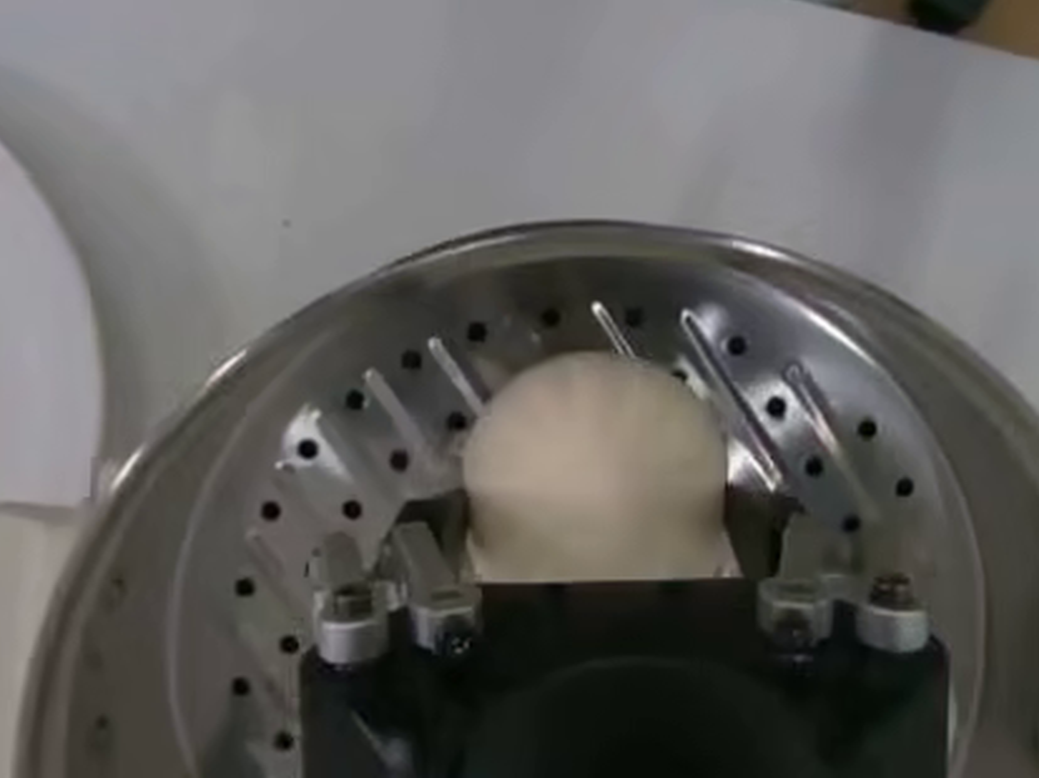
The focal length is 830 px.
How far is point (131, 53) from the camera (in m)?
0.398
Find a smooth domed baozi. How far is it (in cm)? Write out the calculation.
Position in the image: (596, 455)
Endpoints: (463, 473), (724, 460)
Size in pixels = √((724 - 463)² + (473 - 460)²) = 261 px
True size ≈ 7.6 cm
Distance = focal length · true size / size in pixels = 830 · 7.6 / 261 = 24.2 cm
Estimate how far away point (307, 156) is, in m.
0.409
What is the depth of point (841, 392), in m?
0.279
